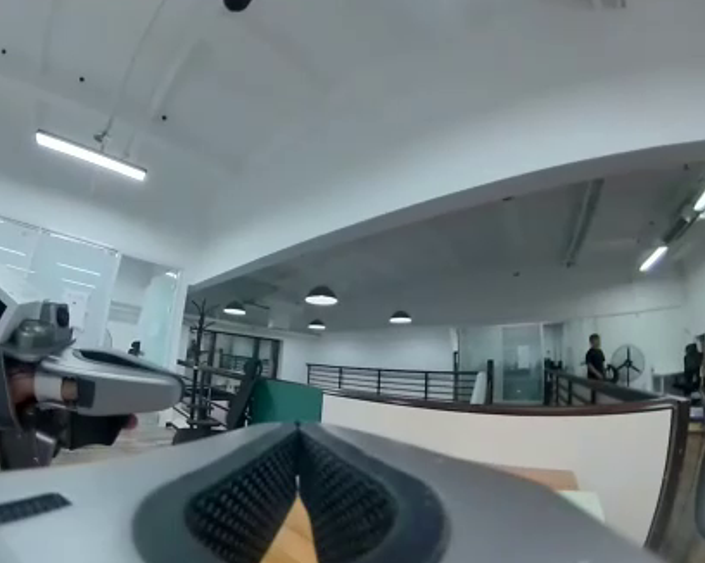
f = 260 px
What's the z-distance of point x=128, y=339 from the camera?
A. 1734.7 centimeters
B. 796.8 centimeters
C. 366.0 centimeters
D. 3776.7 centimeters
C. 366.0 centimeters
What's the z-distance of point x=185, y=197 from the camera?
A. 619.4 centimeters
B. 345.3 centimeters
B. 345.3 centimeters
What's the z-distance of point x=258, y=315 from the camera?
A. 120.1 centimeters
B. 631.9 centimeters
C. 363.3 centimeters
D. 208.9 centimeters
B. 631.9 centimeters
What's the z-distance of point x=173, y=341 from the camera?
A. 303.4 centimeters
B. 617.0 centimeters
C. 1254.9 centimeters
A. 303.4 centimeters
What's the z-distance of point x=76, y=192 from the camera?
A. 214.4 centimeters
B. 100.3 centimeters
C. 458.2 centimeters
A. 214.4 centimeters
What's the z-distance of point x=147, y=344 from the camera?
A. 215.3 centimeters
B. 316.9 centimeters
B. 316.9 centimeters
